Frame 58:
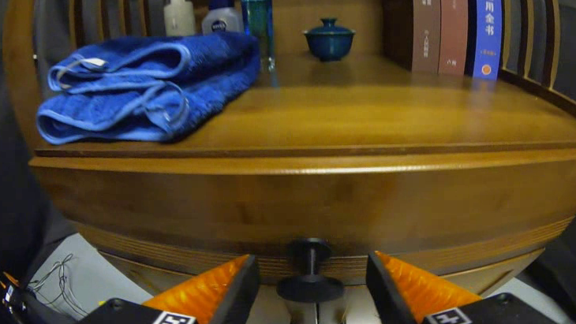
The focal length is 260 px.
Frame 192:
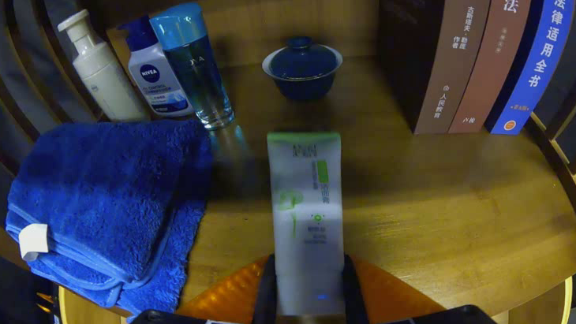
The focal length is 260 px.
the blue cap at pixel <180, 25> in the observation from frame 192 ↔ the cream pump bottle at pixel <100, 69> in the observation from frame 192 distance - 11.9 cm
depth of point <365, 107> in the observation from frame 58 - 16.7 cm
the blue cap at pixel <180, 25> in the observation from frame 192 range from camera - 16.0 cm
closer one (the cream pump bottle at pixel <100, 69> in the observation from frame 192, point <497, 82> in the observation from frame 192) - point <497, 82> in the observation from frame 192
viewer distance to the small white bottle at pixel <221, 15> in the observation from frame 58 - 29.9 cm
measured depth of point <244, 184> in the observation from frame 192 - 19.6 cm
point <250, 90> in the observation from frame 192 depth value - 28.2 cm
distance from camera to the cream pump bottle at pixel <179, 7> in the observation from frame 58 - 27.5 cm
